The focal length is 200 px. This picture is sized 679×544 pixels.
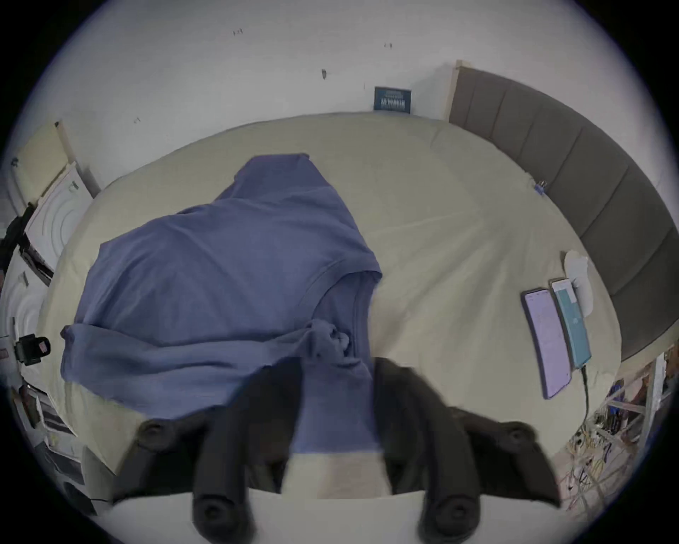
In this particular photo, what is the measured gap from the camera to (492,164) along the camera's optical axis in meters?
0.38

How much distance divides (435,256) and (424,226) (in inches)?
2.15

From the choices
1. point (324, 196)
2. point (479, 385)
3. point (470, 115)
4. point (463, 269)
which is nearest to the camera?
point (479, 385)

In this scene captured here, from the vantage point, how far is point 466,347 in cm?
18.5

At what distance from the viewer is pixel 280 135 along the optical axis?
515mm

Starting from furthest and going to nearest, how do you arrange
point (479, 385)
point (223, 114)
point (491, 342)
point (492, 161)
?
point (223, 114) > point (492, 161) > point (491, 342) > point (479, 385)

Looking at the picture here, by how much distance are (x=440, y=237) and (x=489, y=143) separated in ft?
1.87

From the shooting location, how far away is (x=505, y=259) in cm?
24.2

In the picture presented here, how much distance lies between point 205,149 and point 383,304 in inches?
30.42

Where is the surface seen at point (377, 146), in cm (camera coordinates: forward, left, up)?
(42.9, -9.5, 31.1)

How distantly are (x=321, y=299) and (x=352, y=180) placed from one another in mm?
245

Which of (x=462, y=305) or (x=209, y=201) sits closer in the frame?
(x=462, y=305)

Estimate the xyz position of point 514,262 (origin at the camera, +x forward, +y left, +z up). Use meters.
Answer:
(0.239, -0.275, 0.016)

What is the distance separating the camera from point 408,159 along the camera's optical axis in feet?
1.27

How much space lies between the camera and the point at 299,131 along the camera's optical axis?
20.53 inches

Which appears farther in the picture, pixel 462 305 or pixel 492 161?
pixel 492 161

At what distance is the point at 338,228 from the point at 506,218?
0.32 metres

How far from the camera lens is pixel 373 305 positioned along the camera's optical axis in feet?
0.71

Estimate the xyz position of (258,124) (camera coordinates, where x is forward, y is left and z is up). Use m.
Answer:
(0.637, 0.332, 0.606)

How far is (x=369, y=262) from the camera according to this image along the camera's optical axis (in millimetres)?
214

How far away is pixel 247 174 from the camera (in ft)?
1.03

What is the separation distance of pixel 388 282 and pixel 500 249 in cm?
20.3

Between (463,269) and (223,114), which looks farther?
(223,114)
